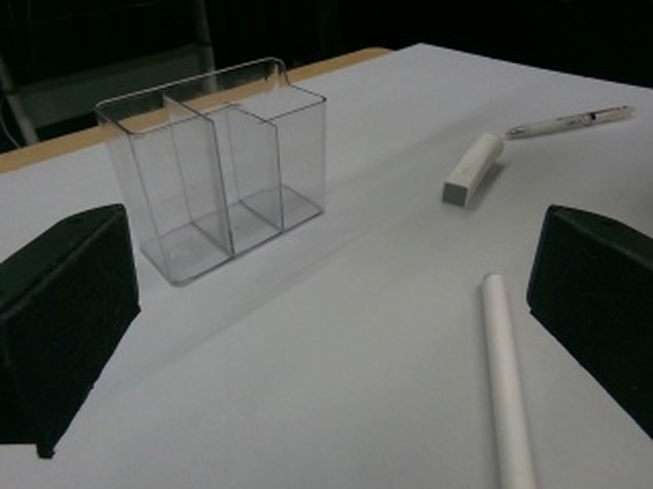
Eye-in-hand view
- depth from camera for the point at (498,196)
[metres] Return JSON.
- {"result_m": 0.353}
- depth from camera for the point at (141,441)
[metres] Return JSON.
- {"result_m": 0.192}
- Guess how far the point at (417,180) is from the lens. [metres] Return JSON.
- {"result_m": 0.374}
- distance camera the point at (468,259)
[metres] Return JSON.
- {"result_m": 0.291}
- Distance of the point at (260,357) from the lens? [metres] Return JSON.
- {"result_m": 0.229}
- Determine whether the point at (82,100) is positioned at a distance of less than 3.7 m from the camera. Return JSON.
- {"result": true}
